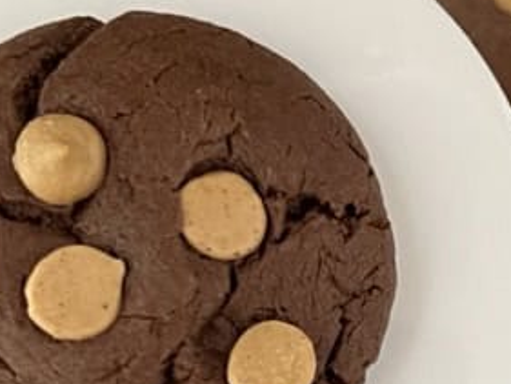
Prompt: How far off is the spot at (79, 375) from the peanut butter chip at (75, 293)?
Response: 1.2 centimeters

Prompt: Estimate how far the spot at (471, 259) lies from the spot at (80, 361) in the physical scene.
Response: 6.2 centimeters

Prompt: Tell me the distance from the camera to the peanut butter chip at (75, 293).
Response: 28.4 centimeters

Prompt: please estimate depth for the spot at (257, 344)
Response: 28.8 centimeters

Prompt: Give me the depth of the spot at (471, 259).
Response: 31.1 centimeters

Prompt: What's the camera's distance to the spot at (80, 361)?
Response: 28.7 centimeters

